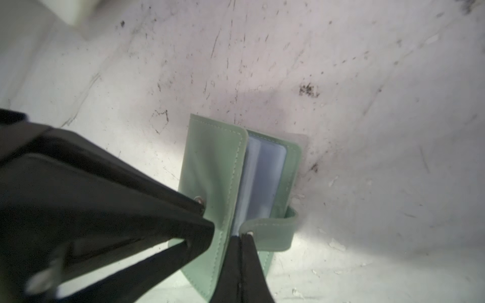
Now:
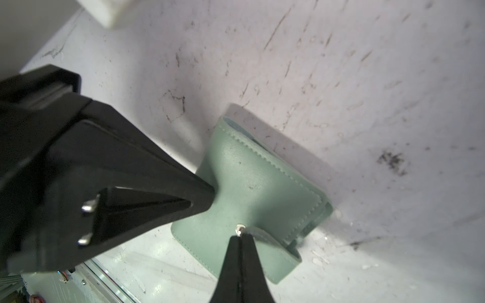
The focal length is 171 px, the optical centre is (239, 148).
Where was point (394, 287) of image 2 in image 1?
[358, 191]
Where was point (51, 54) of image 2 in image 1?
[67, 123]
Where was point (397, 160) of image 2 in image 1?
[310, 88]
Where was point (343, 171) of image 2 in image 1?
[282, 112]
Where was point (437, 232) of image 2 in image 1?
[358, 125]
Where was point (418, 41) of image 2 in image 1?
[288, 20]
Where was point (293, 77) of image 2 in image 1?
[232, 66]
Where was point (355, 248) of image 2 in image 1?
[316, 170]
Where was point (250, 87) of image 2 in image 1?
[208, 84]
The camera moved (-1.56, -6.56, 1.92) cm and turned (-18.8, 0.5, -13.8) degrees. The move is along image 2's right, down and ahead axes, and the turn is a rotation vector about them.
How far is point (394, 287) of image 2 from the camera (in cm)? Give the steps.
In image 1: (358, 191)
Lens distortion: small, but non-square pixels can throw off triangulation
Estimated depth ≈ 9.4 cm
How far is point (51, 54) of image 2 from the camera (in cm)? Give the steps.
In image 1: (67, 123)
Lens distortion: small, but non-square pixels can throw off triangulation
Estimated depth ≈ 18.0 cm
